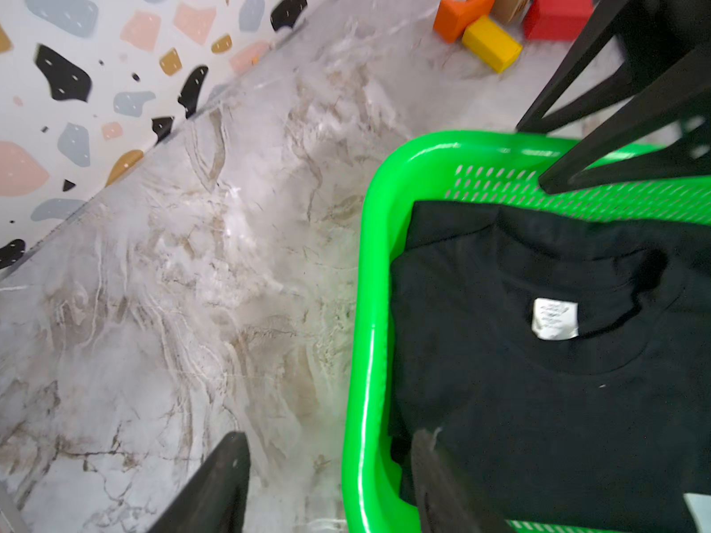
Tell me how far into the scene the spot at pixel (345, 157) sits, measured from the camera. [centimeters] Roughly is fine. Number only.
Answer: 31
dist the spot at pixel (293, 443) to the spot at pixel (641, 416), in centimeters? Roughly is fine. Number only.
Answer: 26
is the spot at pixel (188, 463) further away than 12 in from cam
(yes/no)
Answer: no
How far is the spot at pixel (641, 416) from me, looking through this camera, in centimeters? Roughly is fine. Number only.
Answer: 23
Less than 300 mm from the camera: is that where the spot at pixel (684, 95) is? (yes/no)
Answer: yes
